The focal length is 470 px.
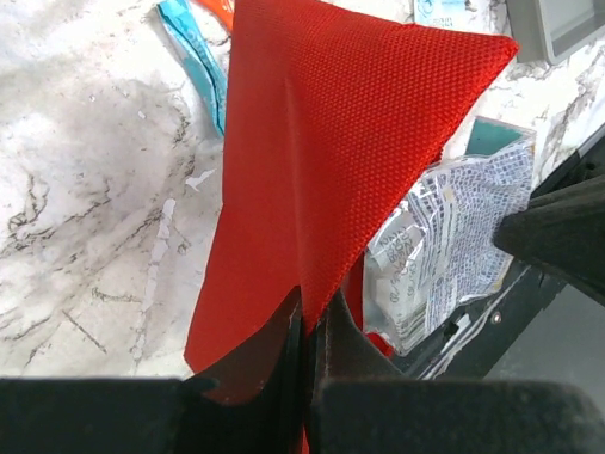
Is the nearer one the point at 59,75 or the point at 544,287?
the point at 59,75

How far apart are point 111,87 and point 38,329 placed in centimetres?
12.4

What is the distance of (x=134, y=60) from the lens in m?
0.243

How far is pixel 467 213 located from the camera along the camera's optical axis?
15.2cm

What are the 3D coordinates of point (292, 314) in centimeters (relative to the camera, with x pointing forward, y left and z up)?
(11.4, 0.2, -2.1)

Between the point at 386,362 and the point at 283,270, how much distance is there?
0.236ft

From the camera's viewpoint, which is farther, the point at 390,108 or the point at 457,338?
the point at 457,338

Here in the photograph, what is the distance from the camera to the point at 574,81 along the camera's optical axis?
1.499 feet

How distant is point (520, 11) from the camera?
0.378m

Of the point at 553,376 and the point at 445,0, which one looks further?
the point at 553,376

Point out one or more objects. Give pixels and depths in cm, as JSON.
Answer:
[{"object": "red fabric pouch", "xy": [332, 124], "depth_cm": 11.3}]

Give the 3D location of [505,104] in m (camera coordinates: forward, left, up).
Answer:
(0.402, -0.179, 0.108)

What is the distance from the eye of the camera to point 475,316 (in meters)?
0.420

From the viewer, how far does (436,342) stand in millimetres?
395

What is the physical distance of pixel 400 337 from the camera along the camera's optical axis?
15.5 centimetres

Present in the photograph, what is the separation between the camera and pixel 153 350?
0.268m

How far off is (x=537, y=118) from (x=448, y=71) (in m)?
0.391

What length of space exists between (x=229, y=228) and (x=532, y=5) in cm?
33.1
